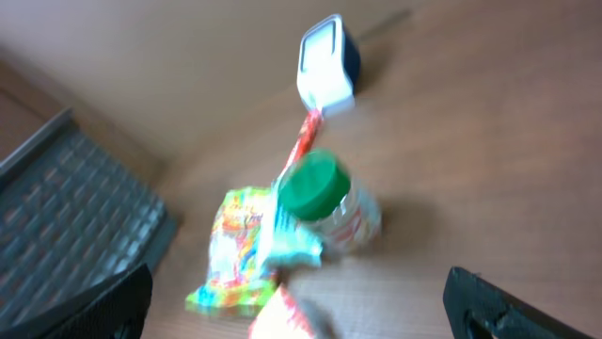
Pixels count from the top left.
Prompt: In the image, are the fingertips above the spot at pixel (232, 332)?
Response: yes

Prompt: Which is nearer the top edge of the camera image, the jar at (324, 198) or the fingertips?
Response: the jar at (324, 198)

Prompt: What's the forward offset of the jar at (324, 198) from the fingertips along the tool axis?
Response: around 13.7 centimetres

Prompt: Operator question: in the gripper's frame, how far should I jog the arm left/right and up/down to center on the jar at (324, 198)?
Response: 2.0 centimetres right / 5.0 centimetres down

